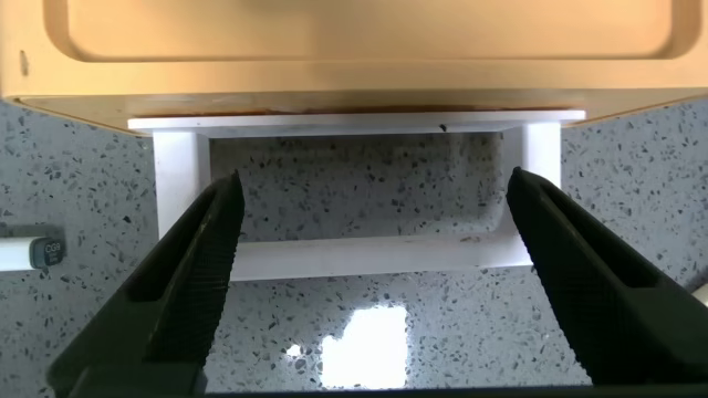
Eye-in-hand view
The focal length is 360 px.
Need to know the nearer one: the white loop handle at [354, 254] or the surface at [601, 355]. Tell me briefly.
Pretty sure it's the surface at [601, 355].
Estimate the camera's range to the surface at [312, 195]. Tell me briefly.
The depth is 16.7 cm.
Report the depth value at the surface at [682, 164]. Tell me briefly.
About 18.2 cm from the camera.
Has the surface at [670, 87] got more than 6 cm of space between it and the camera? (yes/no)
Yes
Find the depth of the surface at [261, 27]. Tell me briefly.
The camera is 9.1 cm from the surface at [261, 27].
